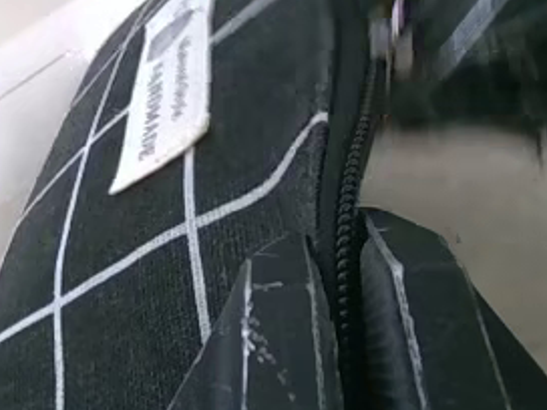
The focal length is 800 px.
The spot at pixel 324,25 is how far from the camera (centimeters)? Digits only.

12.2

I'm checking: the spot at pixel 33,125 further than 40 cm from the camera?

no

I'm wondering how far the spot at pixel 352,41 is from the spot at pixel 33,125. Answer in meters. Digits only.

0.145

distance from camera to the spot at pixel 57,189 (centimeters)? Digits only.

18.2

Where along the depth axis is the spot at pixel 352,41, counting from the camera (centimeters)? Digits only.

11.6

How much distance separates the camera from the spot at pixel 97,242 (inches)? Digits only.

5.9

